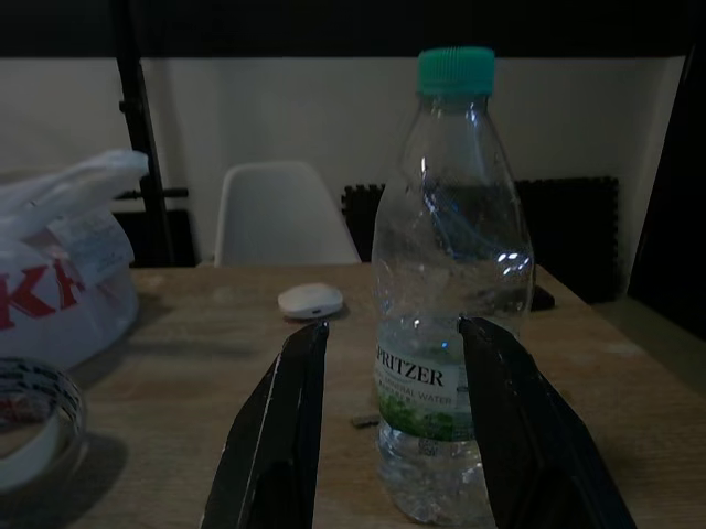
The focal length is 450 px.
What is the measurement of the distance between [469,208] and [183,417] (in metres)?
0.235

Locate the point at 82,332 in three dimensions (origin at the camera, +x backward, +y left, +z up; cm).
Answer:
(-33.8, 20.5, -5.6)

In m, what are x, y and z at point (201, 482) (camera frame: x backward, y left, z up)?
(-0.245, 0.083, -0.123)

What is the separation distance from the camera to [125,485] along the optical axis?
24.4 centimetres

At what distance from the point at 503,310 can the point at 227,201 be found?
0.941 metres

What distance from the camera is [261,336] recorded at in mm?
392

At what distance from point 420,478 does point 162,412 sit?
0.604 ft

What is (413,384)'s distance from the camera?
19.0 centimetres

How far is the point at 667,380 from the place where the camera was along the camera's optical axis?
323 mm

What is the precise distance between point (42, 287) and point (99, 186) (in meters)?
0.080

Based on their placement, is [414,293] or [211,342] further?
[211,342]

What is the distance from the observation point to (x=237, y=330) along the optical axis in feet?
1.325

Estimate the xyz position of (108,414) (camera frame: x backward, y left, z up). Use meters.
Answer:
(-0.298, 0.163, -0.104)

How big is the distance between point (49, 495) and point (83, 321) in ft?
0.464

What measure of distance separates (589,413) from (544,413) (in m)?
0.262

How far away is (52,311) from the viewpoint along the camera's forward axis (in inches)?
12.40

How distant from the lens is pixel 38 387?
0.264 m

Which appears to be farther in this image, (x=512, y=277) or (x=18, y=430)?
(x=18, y=430)

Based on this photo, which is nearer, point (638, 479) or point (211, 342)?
point (638, 479)

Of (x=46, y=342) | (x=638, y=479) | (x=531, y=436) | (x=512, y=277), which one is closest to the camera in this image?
(x=531, y=436)

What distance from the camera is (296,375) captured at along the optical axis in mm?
82

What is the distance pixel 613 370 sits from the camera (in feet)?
1.103

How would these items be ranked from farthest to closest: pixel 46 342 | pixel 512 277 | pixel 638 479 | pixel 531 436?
1. pixel 46 342
2. pixel 638 479
3. pixel 512 277
4. pixel 531 436
